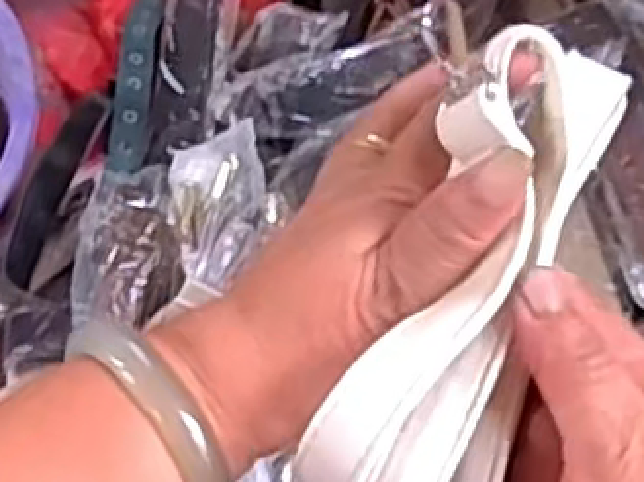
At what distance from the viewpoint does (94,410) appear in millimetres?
317

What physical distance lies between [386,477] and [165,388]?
0.219 ft

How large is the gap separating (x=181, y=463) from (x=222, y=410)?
19 mm

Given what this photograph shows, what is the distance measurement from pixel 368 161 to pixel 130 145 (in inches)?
19.74

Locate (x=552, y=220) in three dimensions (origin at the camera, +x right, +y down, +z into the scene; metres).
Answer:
(0.062, -0.005, 0.327)

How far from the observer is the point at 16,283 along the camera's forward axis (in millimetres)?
866

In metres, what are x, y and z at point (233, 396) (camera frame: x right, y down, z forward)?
(-0.025, 0.044, 0.330)

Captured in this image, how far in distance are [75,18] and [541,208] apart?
0.72 meters

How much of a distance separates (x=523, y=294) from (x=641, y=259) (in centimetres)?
42.9

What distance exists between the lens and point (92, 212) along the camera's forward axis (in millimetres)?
804

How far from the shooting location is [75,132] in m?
0.86

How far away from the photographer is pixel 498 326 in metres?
0.32

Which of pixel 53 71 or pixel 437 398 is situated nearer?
pixel 437 398

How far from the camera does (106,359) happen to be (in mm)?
337

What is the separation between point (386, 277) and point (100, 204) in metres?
0.50

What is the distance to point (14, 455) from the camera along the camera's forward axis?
12.05 inches

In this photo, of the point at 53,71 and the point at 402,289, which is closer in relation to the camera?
the point at 402,289

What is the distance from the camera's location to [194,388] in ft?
1.09

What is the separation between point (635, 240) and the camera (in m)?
0.73

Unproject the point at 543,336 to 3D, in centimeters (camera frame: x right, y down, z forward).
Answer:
(5.7, 2.5, 31.3)
